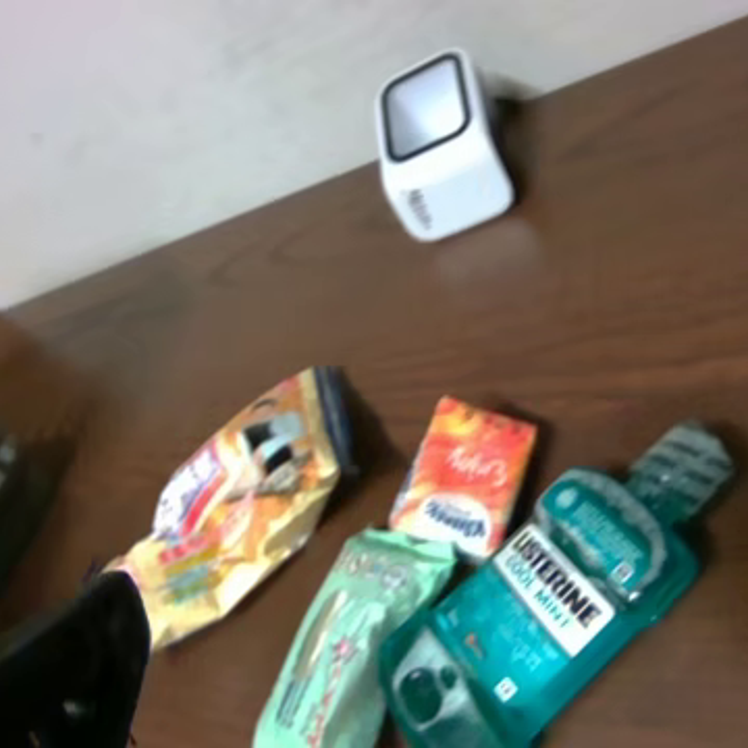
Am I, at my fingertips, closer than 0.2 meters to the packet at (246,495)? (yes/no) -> No.
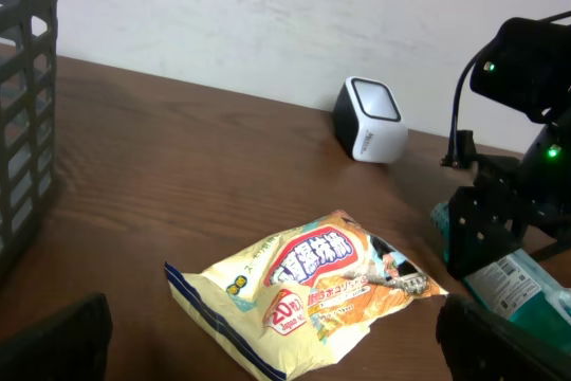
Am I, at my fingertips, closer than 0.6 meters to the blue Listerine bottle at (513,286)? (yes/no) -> Yes.
